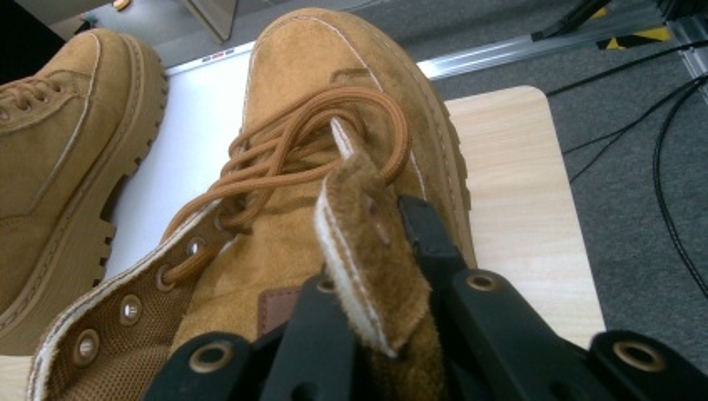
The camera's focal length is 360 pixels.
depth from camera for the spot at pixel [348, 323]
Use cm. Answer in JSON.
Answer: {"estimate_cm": 7}
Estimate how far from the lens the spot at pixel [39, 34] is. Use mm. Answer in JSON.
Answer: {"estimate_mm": 1147}
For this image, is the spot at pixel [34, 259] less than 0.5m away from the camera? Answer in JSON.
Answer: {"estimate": true}
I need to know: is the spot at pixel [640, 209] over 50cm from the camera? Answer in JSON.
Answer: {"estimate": true}
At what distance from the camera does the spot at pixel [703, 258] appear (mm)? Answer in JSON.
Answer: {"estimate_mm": 810}
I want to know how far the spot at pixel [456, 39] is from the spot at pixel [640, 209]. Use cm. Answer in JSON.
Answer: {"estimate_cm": 75}
